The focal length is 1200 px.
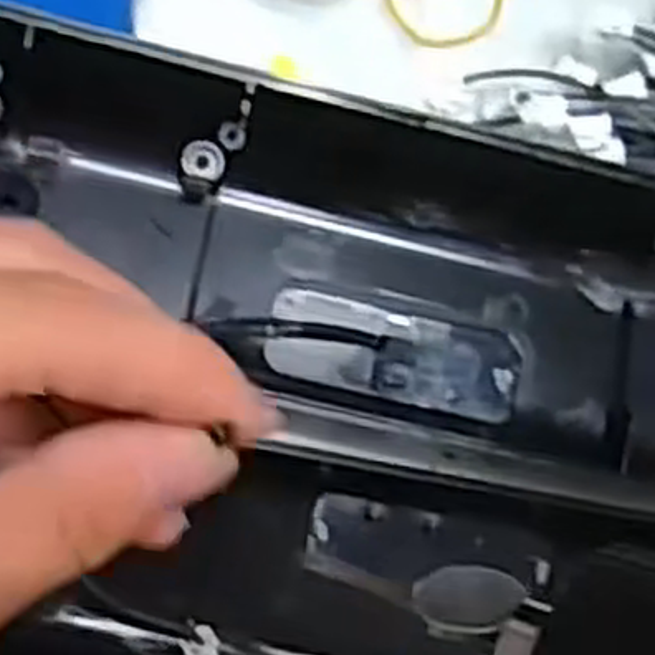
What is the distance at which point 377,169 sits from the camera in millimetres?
311

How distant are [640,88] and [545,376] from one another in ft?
0.250

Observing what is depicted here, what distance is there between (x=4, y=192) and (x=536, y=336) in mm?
131

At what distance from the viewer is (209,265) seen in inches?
10.99

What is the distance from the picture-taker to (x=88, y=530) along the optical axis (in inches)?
6.90

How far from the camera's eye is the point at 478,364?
0.942 ft

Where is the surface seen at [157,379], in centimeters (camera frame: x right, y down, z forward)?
(-2.5, 0.8, 17.3)

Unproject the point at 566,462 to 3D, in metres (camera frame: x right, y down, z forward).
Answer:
(0.057, 0.033, 0.290)

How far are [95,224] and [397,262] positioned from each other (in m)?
0.073

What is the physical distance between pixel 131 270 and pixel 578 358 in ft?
0.359

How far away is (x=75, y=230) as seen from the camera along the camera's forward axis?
0.890ft

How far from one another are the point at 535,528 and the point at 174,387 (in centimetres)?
14.6

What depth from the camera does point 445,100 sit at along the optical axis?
30.2 centimetres

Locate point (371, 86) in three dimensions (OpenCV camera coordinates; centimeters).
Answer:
(1.1, -5.9, 30.0)

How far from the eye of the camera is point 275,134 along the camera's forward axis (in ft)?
0.996

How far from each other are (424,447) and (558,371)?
3.8cm

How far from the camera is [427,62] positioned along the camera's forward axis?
0.305 metres

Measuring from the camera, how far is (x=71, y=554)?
0.175 meters
